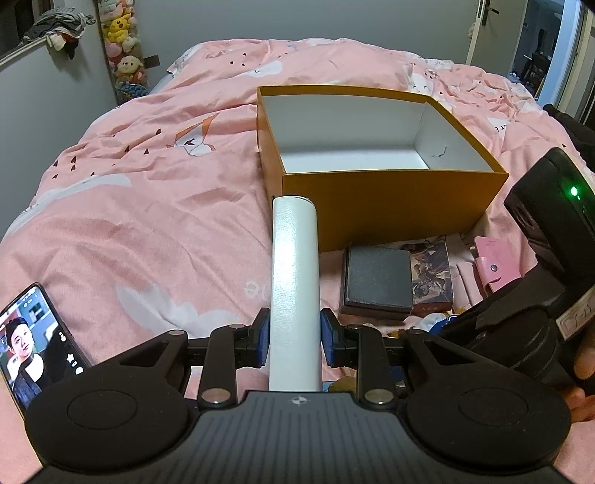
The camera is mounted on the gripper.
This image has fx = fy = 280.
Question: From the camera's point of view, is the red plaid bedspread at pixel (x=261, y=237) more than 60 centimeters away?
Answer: This image doesn't seem to have a red plaid bedspread in it.

Question: More than 14 centimeters between the camera and the pink bed at pixel (x=149, y=209)?
Answer: yes

Question: Do you think the orange box at pixel (x=391, y=201) or the spot at pixel (x=320, y=137) is closer to the camera?
Answer: the orange box at pixel (x=391, y=201)

